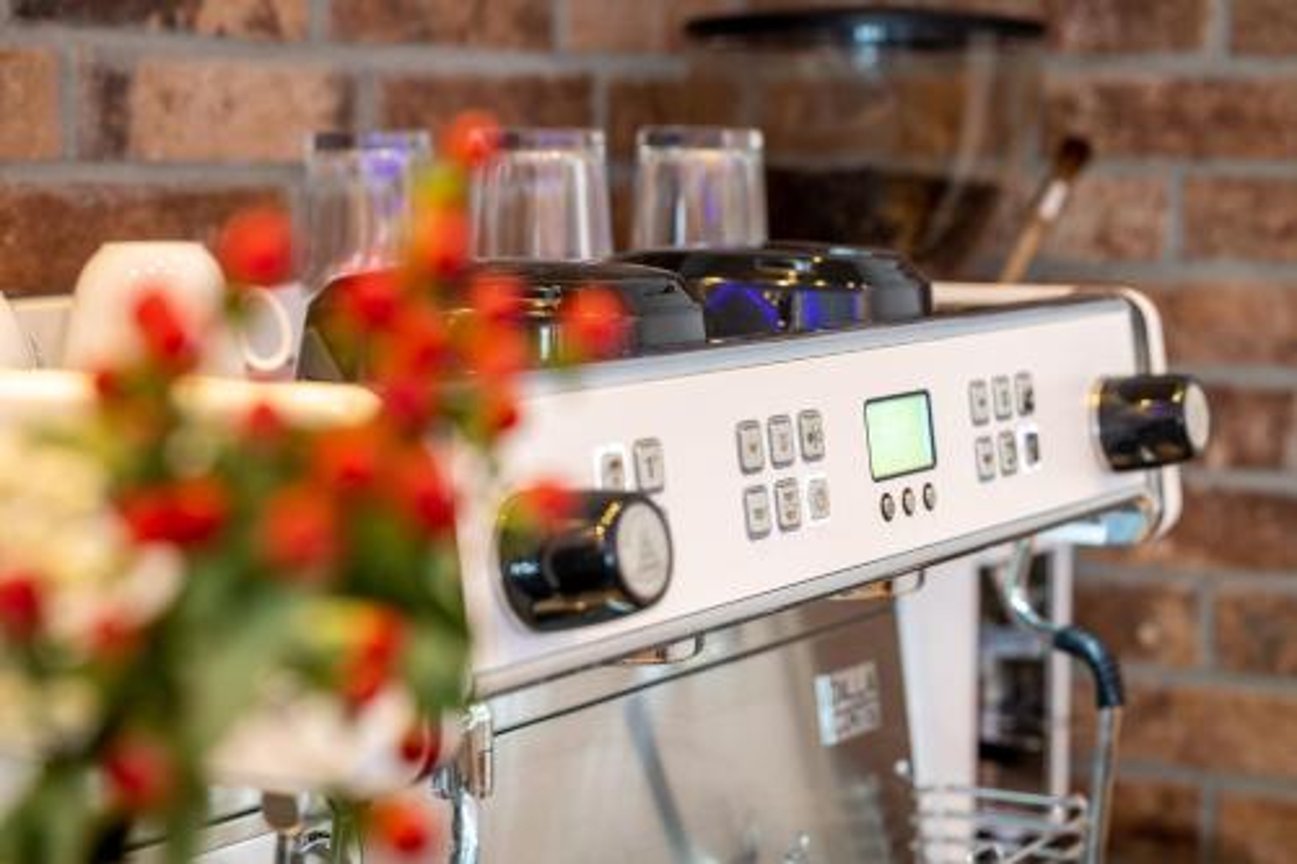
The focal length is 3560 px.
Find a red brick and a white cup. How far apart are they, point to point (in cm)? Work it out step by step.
Red brick: at (208, 110), depth: about 235.0 cm
White cup: at (190, 304), depth: about 195.2 cm
Difference in the image plane: about 14.8 cm
Depth difference = 235.0 - 195.2 = 39.8 cm
Total distance = sqrt(difference in the image plane^2 + depth difference^2) = sqrt(14.8^2 + 39.8^2) = 42.5 cm
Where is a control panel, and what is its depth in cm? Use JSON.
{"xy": [808, 468], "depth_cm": 181.8}
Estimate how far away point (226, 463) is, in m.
1.336
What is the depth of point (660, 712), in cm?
214.3
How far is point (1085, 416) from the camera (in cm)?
212.4
